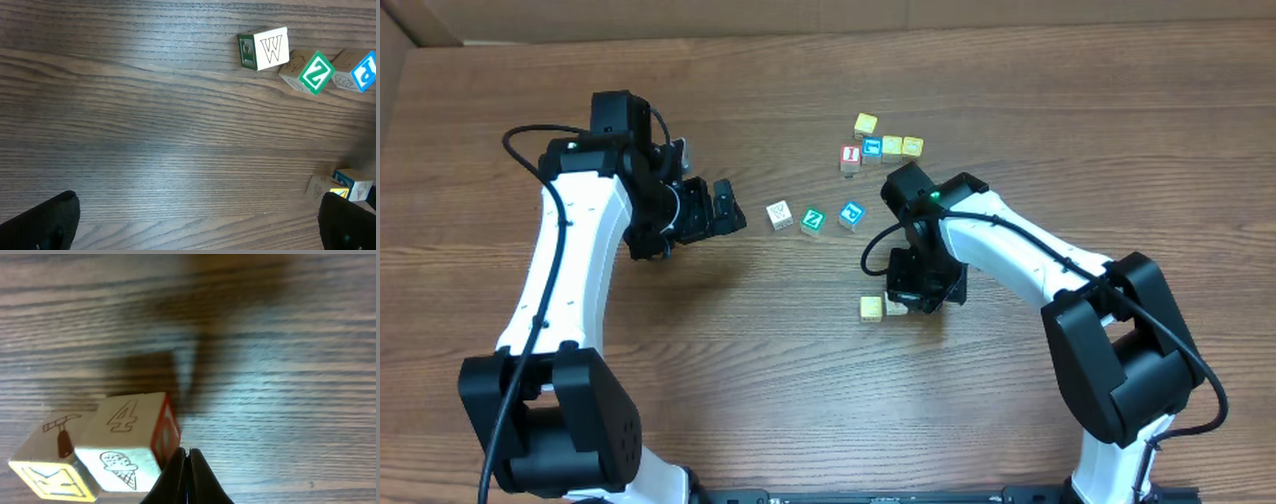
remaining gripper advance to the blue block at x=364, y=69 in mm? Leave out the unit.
149
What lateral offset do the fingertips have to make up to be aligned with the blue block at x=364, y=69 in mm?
163 to the right
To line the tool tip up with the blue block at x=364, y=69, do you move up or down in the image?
up
